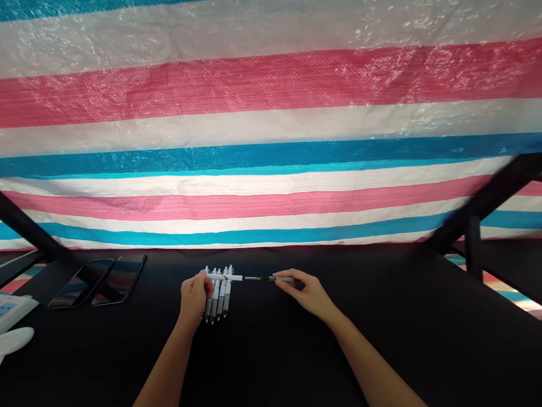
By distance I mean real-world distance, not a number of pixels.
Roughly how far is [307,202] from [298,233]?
0.131 metres

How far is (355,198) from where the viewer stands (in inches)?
16.36

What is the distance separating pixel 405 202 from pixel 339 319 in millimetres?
350

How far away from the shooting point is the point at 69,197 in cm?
29.8

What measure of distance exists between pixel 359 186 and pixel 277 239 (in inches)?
9.80

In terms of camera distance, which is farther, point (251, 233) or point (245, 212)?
point (251, 233)

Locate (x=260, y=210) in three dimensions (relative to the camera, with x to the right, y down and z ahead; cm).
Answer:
(-2.4, 2.0, 38.0)

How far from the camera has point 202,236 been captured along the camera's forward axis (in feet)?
1.409

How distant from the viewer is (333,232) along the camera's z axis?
491 mm

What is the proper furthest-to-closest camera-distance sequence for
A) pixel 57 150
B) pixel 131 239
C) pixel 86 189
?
pixel 131 239 > pixel 86 189 > pixel 57 150

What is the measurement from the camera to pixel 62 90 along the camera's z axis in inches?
7.57

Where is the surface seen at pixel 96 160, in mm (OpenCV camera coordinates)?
(-303, -100, 260)

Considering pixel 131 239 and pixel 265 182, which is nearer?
pixel 265 182

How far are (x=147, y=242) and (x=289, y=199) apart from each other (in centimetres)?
40.1

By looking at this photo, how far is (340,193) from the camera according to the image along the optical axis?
0.394 meters

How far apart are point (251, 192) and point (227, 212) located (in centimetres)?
7.9

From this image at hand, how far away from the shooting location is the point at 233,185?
33.5 centimetres

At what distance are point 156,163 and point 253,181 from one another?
0.176m

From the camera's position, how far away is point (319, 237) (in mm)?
503

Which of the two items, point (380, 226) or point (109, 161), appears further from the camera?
point (380, 226)

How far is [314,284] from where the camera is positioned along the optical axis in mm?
357

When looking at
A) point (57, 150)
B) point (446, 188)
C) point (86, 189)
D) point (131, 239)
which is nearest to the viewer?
point (57, 150)

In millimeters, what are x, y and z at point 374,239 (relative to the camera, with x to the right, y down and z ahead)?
(279, 130, 558)
